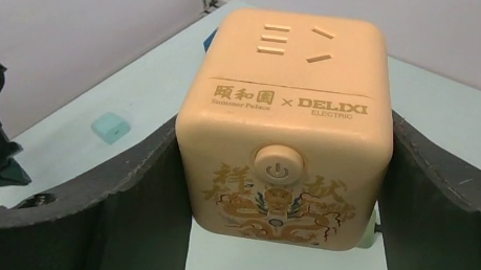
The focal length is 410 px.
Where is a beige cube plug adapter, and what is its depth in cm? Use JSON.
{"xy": [283, 127], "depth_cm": 10.6}
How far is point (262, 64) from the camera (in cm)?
12.1
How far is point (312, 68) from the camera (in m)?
0.122
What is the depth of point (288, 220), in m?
0.125
